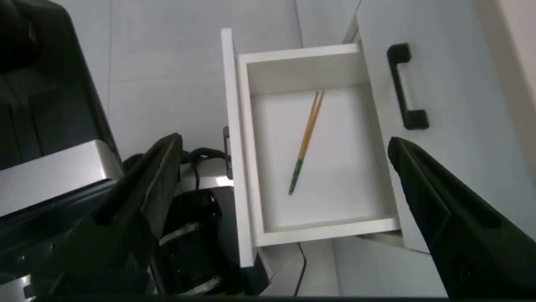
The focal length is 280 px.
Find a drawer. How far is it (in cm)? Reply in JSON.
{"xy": [341, 205], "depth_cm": 55.6}
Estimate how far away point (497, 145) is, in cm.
21.2
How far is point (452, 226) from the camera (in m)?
0.081
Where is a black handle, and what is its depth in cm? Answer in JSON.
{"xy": [399, 54], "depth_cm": 32.7}
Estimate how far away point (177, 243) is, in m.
0.739
